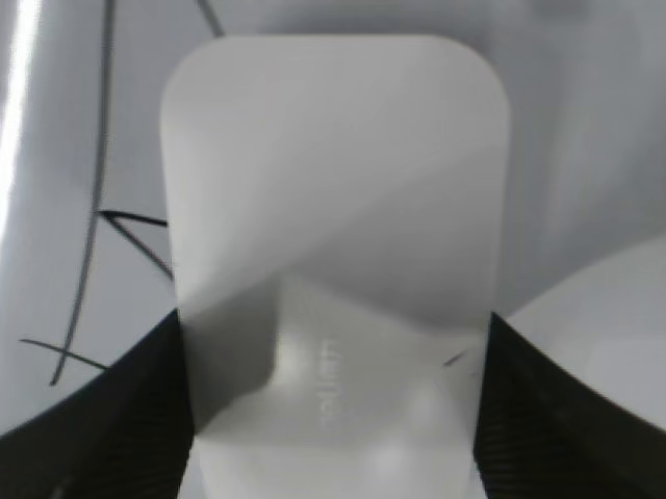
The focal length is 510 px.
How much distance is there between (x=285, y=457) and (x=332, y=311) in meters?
0.035

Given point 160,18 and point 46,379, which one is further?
point 46,379

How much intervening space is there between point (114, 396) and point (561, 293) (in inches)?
3.91

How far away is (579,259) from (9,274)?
14.4cm

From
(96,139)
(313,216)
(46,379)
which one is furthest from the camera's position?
(46,379)

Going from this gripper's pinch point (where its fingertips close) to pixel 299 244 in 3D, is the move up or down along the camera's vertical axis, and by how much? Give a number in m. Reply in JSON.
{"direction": "up", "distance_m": 0.023}

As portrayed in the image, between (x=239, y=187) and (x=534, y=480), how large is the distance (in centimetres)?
6.9

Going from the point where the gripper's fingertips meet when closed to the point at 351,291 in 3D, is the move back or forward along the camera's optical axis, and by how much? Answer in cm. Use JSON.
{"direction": "back", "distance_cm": 2.2}

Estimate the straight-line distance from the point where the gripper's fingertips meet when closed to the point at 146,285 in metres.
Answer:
0.051

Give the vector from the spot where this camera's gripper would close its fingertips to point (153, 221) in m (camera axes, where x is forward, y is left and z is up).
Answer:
(0.004, 0.043, 0.028)

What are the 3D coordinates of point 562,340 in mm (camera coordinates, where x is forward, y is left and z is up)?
(129, -57, -28)

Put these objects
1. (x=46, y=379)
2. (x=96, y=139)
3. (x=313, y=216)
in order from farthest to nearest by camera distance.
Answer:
(x=46, y=379)
(x=96, y=139)
(x=313, y=216)

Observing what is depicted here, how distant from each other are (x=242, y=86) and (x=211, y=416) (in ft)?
0.220

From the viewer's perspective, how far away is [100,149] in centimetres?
11.9

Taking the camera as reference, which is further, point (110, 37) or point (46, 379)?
point (46, 379)

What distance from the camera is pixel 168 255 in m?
0.129

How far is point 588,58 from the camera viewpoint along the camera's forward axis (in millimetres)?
101

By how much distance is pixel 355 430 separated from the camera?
0.349ft

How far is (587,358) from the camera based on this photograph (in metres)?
0.130

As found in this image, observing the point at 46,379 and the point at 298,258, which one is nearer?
the point at 298,258

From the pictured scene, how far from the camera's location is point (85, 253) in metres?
0.131

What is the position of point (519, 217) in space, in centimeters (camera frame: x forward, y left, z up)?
(11.6, -4.2, 0.3)

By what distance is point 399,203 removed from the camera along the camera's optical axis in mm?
94

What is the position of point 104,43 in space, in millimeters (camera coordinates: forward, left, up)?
(109, 49, 40)

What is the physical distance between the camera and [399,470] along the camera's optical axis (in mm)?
108

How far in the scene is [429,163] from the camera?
9.2 centimetres
